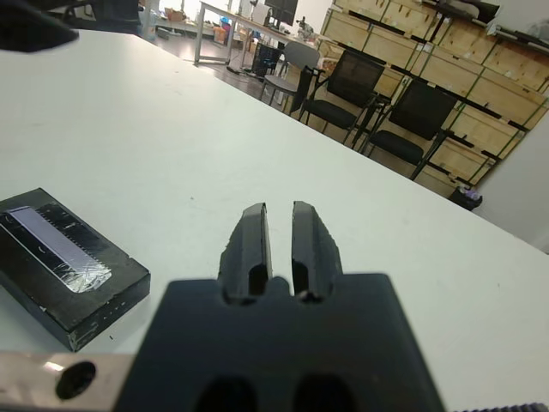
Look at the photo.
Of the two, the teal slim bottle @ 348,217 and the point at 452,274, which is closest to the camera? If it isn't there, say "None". None
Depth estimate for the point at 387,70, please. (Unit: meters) Measured from the camera, the point at 387,70 is 2.48 m away.
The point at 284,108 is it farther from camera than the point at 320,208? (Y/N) Y
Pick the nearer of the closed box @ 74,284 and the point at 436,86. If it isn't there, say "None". Of the closed box @ 74,284 and the point at 436,86, the camera is closer to the closed box @ 74,284.
